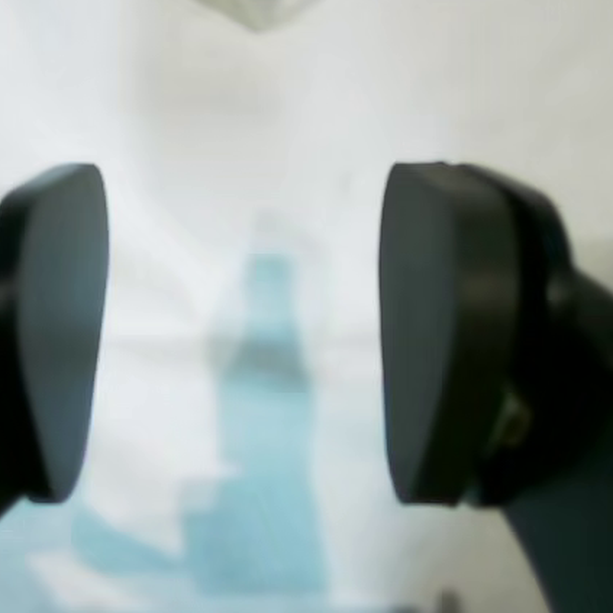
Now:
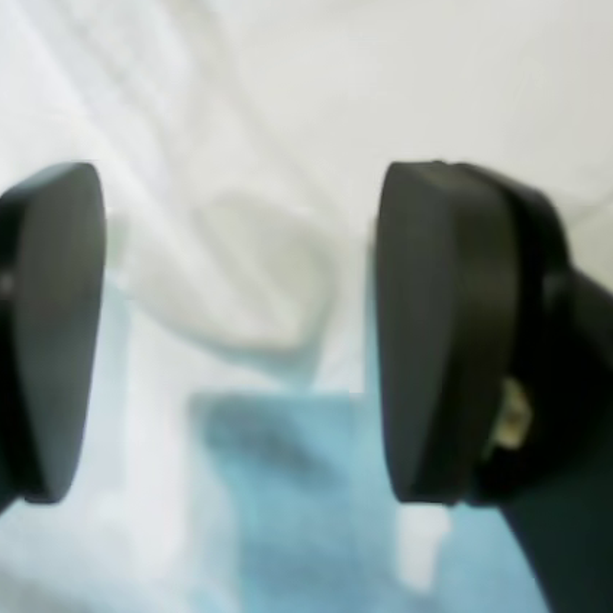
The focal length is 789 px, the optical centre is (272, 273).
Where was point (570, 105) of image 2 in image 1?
out of view
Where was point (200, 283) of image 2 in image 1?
out of view
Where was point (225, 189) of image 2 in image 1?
out of view
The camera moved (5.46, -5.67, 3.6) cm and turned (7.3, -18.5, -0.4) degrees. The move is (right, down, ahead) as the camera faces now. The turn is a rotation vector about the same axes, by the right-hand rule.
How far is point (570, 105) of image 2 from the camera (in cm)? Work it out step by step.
Same point in image 1: out of view, so can't triangulate
Depth ~ 13.3 cm
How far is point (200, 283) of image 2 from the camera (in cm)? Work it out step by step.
Same point in image 1: out of view, so can't triangulate
Depth ~ 14.5 cm
